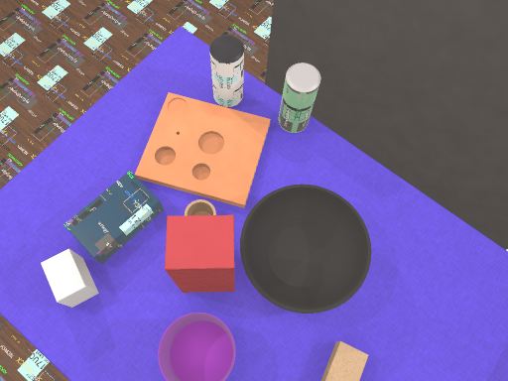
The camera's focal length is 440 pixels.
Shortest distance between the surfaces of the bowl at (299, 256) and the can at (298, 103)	12.4 centimetres
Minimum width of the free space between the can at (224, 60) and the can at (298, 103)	7.3 centimetres
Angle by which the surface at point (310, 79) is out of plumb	89 degrees
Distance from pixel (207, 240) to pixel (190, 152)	26.0 centimetres
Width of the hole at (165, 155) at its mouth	3.5 centimetres
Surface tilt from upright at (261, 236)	42 degrees
